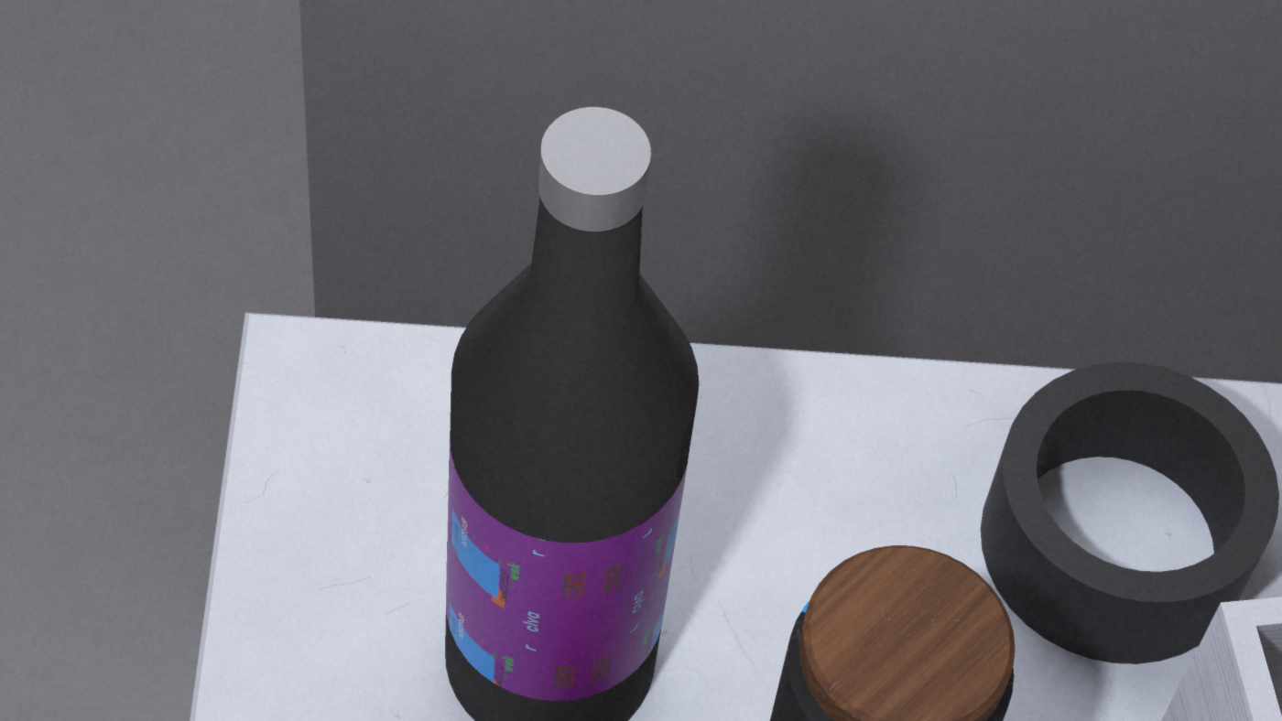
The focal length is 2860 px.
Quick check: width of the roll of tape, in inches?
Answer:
3.9
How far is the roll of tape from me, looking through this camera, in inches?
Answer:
42.4
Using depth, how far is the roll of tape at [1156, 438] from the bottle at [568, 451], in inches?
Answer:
12.3
